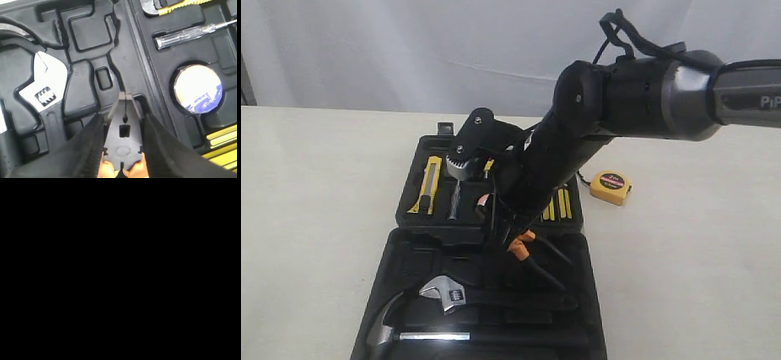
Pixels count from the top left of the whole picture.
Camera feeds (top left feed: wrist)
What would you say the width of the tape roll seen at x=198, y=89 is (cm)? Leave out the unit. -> 5.2
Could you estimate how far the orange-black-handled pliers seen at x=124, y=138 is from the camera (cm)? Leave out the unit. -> 10.9
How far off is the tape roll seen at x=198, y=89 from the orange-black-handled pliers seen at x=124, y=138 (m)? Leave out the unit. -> 0.120
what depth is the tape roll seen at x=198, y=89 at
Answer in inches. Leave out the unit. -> 7.6
